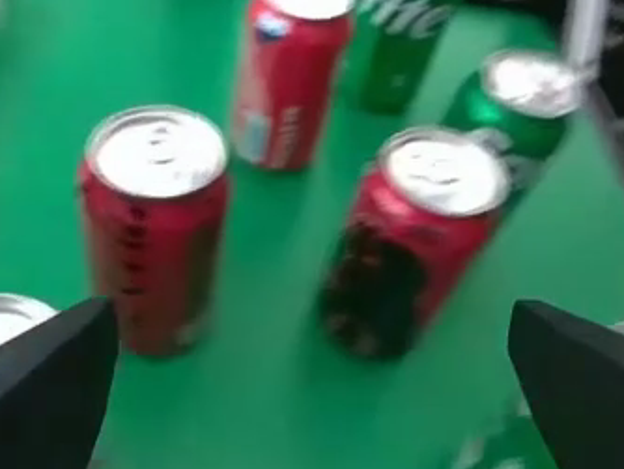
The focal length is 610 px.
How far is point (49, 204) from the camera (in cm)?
37.8
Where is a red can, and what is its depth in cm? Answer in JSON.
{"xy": [156, 247], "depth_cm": 24.6}
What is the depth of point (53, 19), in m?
0.51
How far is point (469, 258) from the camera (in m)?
0.27
